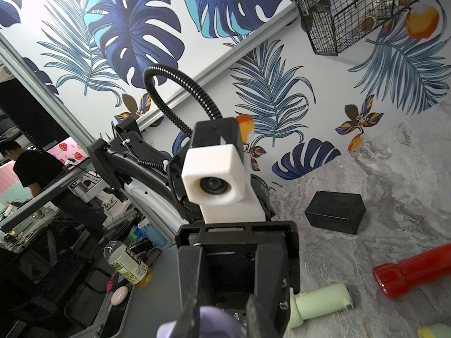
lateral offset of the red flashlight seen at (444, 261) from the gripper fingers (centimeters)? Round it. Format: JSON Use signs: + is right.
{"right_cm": 31}
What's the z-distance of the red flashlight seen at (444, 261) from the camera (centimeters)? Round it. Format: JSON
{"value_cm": 33}
